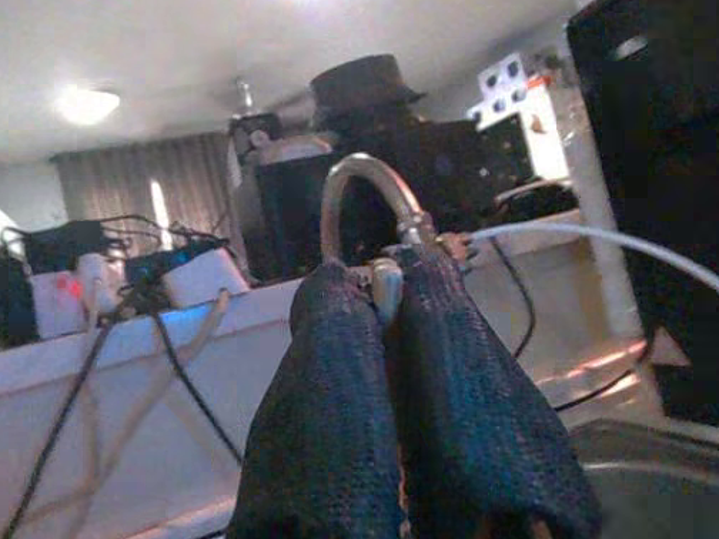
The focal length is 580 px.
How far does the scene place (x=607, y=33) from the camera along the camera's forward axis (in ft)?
1.866

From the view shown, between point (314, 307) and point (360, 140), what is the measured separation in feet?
2.367

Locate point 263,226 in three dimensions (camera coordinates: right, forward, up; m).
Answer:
(-0.120, 0.714, 0.054)

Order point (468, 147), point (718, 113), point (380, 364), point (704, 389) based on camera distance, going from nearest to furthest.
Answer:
point (380, 364), point (718, 113), point (704, 389), point (468, 147)

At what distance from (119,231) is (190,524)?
299 mm

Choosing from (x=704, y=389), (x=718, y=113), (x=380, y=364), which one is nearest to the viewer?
(x=380, y=364)

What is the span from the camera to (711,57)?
0.491m

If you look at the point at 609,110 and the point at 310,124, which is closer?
the point at 609,110

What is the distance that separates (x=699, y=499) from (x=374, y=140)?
0.521 m

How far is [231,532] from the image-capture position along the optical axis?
6.2cm

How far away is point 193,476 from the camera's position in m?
0.546

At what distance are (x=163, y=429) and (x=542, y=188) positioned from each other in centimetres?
57.2

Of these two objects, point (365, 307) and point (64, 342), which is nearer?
point (365, 307)

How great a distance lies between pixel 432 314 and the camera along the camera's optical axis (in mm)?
78

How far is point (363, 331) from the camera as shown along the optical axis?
74 mm

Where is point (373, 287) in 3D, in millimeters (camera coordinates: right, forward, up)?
(2, 87, -3)

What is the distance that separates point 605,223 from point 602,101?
0.128 meters

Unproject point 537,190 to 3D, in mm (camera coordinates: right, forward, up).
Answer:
(245, 806, 110)

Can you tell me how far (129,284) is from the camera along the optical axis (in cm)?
55.7

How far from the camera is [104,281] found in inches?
21.12

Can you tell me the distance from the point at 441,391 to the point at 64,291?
0.569 meters

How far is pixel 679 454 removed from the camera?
1.833 ft

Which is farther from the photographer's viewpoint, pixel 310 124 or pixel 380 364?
pixel 310 124
